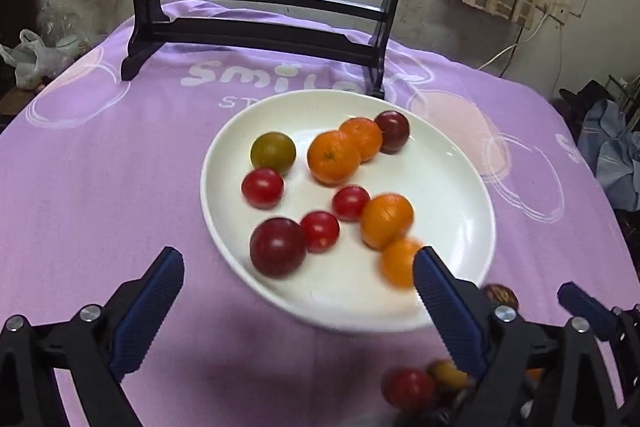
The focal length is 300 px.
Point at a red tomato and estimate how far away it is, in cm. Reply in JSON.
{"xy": [262, 185], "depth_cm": 22.8}
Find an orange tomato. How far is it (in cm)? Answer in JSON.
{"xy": [333, 154], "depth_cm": 24.6}
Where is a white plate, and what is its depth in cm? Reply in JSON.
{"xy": [338, 290], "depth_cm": 20.2}
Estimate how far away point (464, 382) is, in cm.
14.1
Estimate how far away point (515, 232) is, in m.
0.258
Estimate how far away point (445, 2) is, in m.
0.832
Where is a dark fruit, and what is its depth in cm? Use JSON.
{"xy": [278, 241], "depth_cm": 18.2}
